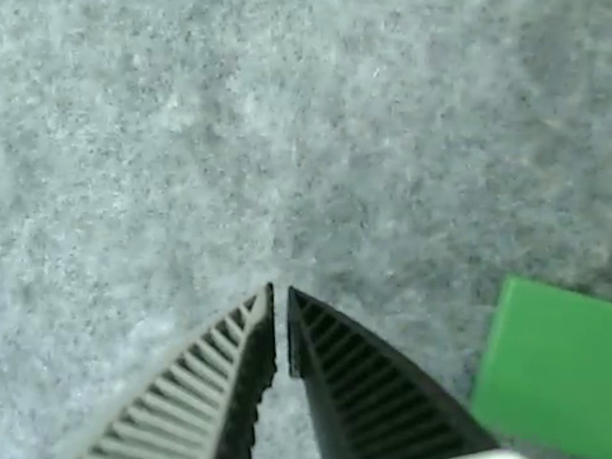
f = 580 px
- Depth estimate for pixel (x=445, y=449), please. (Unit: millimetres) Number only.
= 84
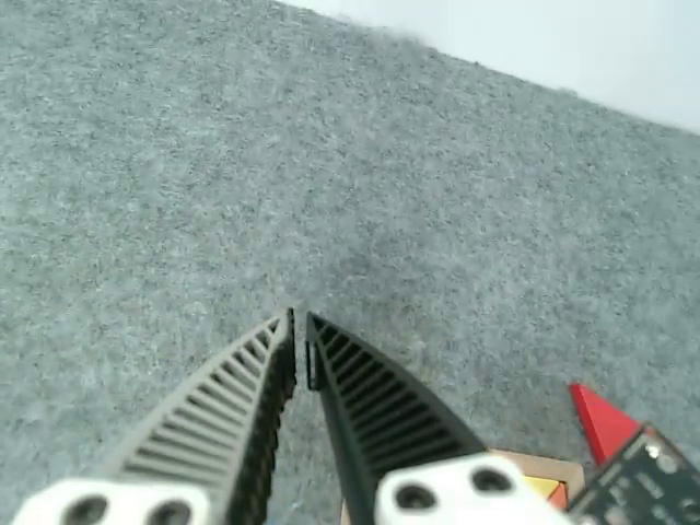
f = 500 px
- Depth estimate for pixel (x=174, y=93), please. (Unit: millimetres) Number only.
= 222
